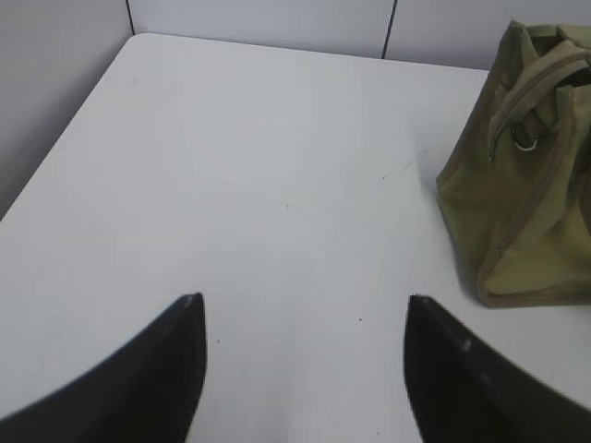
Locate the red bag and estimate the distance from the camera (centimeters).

The camera can't see the red bag from here.

Camera-to-pixel [225, 36] range in centimeters? A rough figure will do.

Maybe 77 centimetres.

Distance of pixel [535, 204] from the lens in centimeters? A rough figure will do.

I'd say 36 centimetres.

